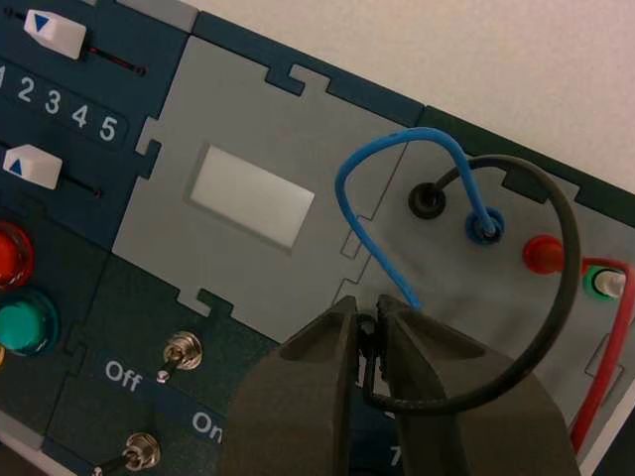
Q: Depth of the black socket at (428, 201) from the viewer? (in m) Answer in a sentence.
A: The black socket at (428, 201) appears at a camera distance of 0.153 m.
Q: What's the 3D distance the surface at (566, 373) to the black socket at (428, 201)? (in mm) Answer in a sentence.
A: The surface at (566, 373) and the black socket at (428, 201) are 81 mm apart.
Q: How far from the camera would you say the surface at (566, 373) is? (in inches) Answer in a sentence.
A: In this image, the depth of the surface at (566, 373) is roughly 5.8 in.
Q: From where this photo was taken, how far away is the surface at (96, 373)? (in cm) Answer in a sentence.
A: The distance between the lens and the surface at (96, 373) is 20.0 cm.
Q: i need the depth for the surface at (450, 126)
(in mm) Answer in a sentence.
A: The surface at (450, 126) appears at a camera distance of 150 mm.
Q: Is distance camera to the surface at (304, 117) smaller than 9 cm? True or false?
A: false
